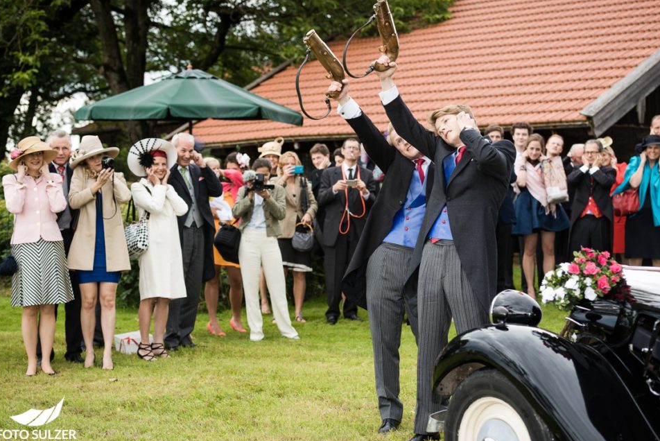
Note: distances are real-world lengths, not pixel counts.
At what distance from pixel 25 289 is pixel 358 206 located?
425 cm

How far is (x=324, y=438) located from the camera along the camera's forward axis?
17.2 feet

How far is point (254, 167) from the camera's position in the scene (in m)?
9.49

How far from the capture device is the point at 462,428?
12.8ft

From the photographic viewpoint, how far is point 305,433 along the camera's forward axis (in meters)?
5.35

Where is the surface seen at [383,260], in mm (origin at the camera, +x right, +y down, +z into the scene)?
(355, 263, 5420)

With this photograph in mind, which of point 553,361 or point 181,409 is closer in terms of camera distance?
point 553,361

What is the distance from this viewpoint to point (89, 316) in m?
7.66

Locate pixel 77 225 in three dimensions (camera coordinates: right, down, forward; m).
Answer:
(-2.34, 0.04, 7.65)

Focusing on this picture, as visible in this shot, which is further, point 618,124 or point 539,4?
point 539,4

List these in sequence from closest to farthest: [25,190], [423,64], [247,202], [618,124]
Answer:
[25,190]
[247,202]
[618,124]
[423,64]

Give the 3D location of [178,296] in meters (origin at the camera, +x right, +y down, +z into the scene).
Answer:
(-1.51, 0.75, 8.18)

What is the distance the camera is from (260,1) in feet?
62.4

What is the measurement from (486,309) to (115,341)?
4.87 meters

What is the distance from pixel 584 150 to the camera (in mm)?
10707

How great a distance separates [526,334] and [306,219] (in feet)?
21.9

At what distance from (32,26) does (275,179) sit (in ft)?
31.4

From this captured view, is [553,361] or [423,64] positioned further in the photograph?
[423,64]

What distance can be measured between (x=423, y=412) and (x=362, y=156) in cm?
692

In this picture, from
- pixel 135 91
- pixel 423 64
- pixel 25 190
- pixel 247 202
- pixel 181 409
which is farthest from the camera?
pixel 423 64

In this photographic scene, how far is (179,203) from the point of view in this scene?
8.19m

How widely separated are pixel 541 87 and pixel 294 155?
5420 millimetres

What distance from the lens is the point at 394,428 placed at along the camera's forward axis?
17.6ft
